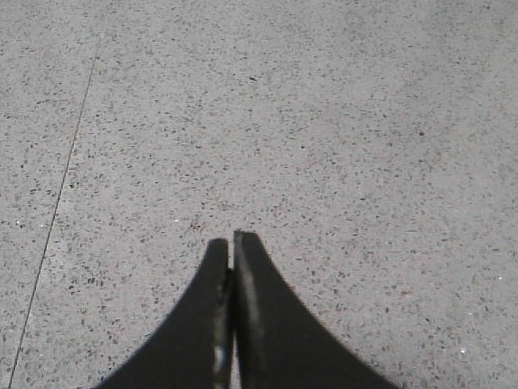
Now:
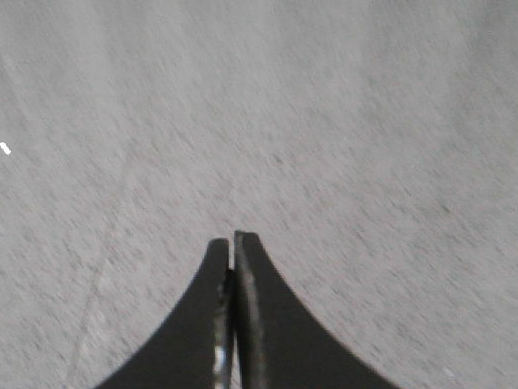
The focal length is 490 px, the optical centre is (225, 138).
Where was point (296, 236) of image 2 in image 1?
[267, 160]
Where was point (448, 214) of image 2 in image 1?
[423, 138]
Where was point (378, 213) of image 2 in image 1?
[352, 137]
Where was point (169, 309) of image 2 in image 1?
[132, 235]
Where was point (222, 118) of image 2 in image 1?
[192, 32]
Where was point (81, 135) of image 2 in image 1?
[38, 48]
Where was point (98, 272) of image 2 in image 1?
[58, 197]
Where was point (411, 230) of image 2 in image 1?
[384, 155]
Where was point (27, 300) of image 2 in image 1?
out of view
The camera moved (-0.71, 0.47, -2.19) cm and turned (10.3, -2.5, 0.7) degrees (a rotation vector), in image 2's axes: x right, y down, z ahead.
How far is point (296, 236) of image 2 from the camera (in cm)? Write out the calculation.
In image 1: (267, 160)
Lens distortion: small
Corrected for the turn = (267, 160) rotated by (-10.3, 2.5, -0.7) degrees = (291, 250)
Parallax in y = 250 - 236 = 14 px
Pixels from centre = 250 - 138 = 112 px
Depth = (focal length * move down - pixels from centre * move ahead) / parallax = (490 * 0.47 - 112 * (-2.19)) / 14 = (230.3 - (-245.28)) / 14 = 475.58 / 14 = 34.0 cm
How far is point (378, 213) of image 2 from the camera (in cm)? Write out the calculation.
In image 1: (352, 137)
Lens distortion: small
Corrected for the turn = (352, 137) rotated by (-10.3, 2.5, -0.7) degrees = (378, 225)
Parallax in y = 225 - 213 = 12 px
Pixels from centre = 225 - 138 = 87 px
Depth = (focal length * move down - pixels from centre * move ahead) / parallax = (490 * 0.47 - 87 * (-2.19)) / 12 = (230.3 - (-190.53)) / 12 = 420.83 / 12 = 35.1 cm
